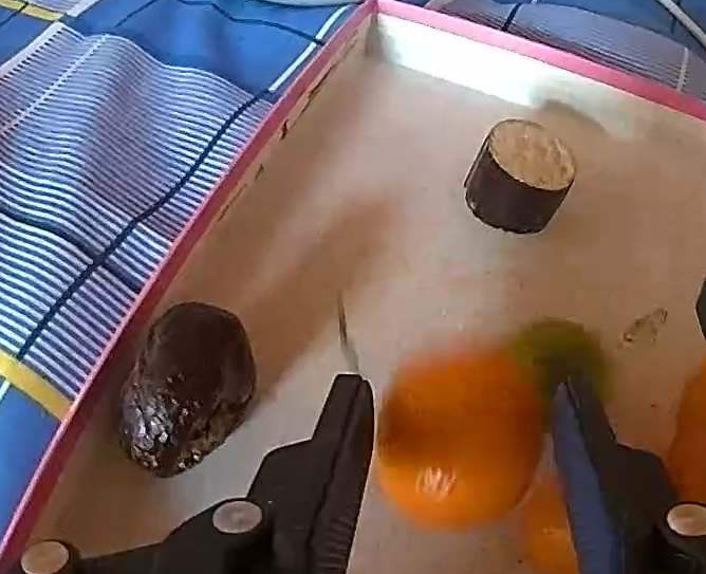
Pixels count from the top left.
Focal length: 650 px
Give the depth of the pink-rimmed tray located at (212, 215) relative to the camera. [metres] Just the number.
0.186
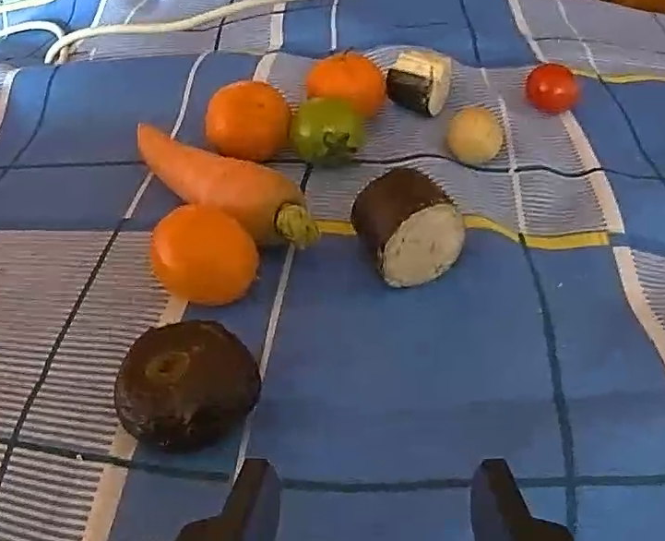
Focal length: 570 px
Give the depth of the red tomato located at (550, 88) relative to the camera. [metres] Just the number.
0.272
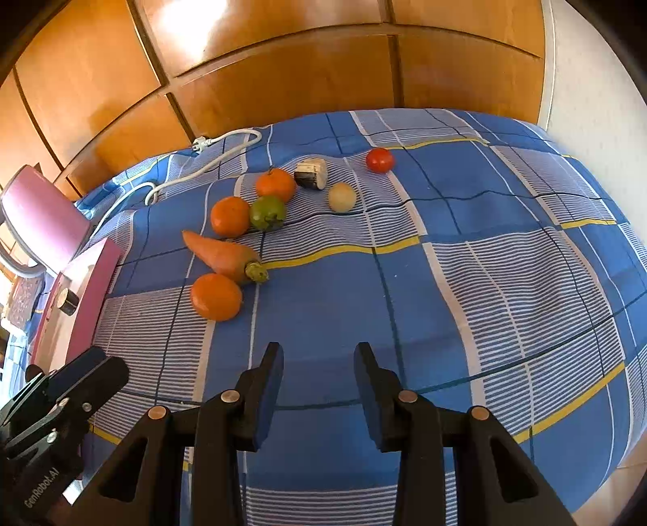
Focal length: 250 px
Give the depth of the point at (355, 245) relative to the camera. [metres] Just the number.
0.190
